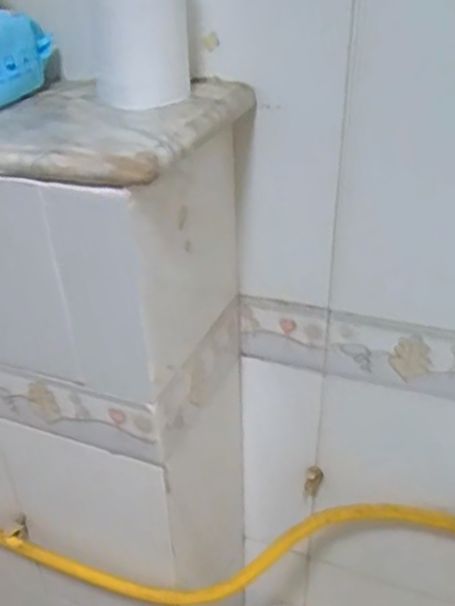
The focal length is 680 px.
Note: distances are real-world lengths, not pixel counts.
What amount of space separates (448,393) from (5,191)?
0.440 meters

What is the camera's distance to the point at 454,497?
0.740 m

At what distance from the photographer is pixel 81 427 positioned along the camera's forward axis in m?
0.616

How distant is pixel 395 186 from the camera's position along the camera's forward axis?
610 mm

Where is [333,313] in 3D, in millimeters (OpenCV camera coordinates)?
(100, 12, 676)

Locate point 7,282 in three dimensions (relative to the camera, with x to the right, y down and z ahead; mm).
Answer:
(-190, -18, 585)

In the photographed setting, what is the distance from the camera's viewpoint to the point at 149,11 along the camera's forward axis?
0.563 m

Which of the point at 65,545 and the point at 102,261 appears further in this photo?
the point at 65,545

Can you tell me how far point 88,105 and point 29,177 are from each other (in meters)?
0.120

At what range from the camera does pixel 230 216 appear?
638mm

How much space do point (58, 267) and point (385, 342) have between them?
315 mm

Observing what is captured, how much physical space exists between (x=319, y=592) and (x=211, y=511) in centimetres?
24.3

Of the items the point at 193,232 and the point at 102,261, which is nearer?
the point at 102,261

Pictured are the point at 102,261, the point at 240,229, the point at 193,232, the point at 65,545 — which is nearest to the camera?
the point at 102,261

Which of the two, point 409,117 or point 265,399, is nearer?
point 409,117

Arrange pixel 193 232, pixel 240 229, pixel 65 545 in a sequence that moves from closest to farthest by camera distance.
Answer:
pixel 193 232 < pixel 240 229 < pixel 65 545

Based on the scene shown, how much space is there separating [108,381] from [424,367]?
11.66 inches

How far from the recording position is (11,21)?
59.0 cm

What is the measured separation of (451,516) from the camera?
72.4 cm

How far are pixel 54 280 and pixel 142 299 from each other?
0.081 m

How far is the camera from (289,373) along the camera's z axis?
2.428 feet

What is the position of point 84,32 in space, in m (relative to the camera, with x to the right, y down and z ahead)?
(-0.120, -0.220, 0.600)

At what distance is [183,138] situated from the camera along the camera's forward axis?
19.38 inches
